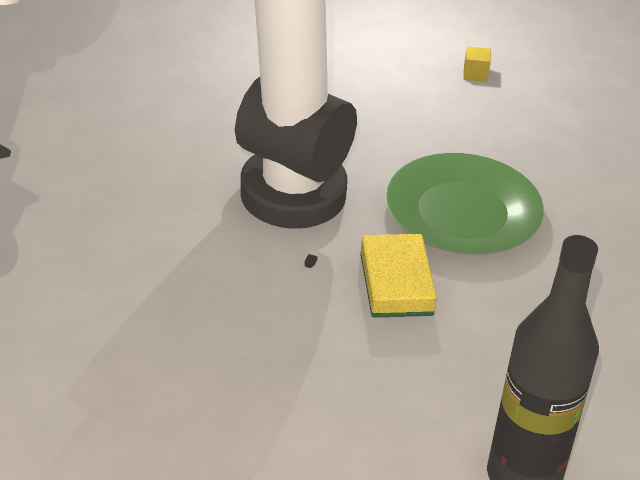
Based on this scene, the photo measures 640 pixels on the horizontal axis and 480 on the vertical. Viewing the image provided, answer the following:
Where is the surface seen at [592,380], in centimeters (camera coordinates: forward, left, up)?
(135.6, -29.4, -15.2)

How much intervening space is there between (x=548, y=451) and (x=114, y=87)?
848mm

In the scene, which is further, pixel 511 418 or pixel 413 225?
pixel 413 225

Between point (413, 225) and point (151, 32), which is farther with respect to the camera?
point (151, 32)

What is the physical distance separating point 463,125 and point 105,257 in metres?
0.533

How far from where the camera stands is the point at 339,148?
1.496 meters

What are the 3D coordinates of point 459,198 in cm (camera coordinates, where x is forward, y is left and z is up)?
(157.6, -17.5, 5.2)

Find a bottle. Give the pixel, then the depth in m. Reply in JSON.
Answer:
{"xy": [548, 375], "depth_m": 1.111}

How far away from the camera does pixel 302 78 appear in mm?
1397

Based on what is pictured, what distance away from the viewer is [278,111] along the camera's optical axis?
143.6cm

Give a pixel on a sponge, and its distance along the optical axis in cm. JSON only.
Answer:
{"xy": [397, 275], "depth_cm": 142.4}

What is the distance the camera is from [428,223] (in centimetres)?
153.6

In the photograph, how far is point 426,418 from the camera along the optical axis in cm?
130.4

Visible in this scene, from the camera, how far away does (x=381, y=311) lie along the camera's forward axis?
1406 millimetres

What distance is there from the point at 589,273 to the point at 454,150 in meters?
0.612

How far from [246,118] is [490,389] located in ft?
1.393

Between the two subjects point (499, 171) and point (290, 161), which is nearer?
point (290, 161)

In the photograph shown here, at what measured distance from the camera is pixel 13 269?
1444 millimetres

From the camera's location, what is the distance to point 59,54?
5.854 ft
